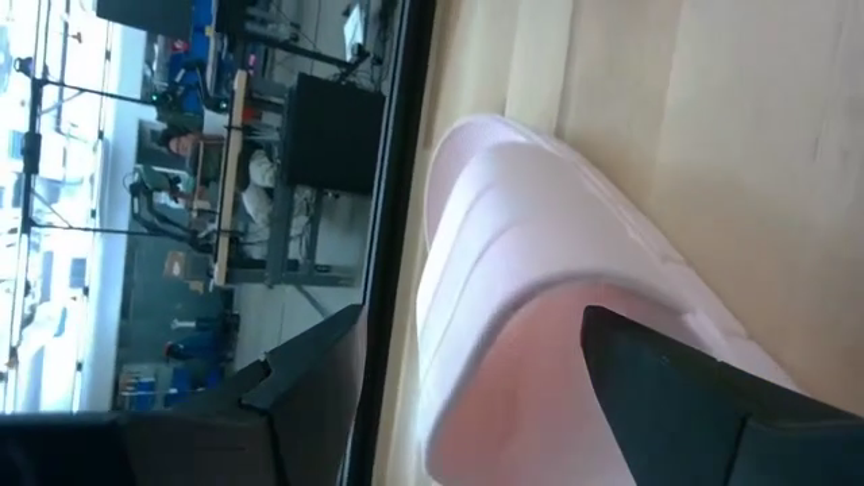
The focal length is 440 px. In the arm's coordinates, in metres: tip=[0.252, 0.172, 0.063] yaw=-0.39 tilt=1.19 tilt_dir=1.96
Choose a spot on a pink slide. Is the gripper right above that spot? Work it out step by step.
Pink slide: pixel (547, 249)
Where the gripper would land: (476, 323)
Gap right in the picture: about 0.018 m
Gap up in the picture: about 0.016 m
Picture right, in the arm's axes = (cos(yaw), sin(yaw)) = (cos(-0.39), sin(-0.39)) = (0.925, -0.380)
Picture up, in the arm's axes = (-sin(yaw), cos(yaw)) = (0.380, 0.925)
Move = gap right * picture right + gap up * picture up = 0.018 * (0.925, -0.380) + 0.016 * (0.380, 0.925) = (0.023, 0.008) m
Target = tip + move = (0.252, 0.172) + (0.023, 0.008) = (0.275, 0.180) m
Length of the move = sqrt(0.023^2 + 0.008^2) = 0.024 m
Lined up (within 0.02 m)? 0.024 >= 0.02, so no
